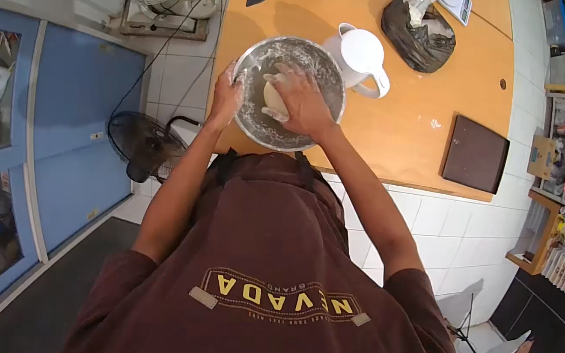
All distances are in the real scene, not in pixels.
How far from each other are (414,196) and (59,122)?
2000 millimetres

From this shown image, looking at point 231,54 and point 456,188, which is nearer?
point 231,54

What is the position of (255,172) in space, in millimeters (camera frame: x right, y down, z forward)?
(-52, -8, 515)

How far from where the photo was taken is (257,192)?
404mm

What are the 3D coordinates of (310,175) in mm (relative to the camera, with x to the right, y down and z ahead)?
(59, -3, 556)

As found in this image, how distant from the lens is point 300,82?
50.3cm

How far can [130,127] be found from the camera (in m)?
1.167

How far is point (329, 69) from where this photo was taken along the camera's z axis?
531 mm

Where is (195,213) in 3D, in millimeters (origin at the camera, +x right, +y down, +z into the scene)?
(-152, 67, 443)

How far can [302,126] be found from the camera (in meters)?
0.500

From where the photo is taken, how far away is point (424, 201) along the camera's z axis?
5.347ft

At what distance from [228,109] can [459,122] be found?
0.813 meters

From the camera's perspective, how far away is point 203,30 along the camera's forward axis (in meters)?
1.218

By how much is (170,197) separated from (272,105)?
29.9 centimetres

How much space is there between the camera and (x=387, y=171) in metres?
0.816

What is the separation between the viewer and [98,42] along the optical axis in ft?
2.547

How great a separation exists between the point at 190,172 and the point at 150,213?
99 millimetres

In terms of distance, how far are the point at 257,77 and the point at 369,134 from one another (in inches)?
16.09

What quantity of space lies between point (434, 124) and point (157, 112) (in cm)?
140.3
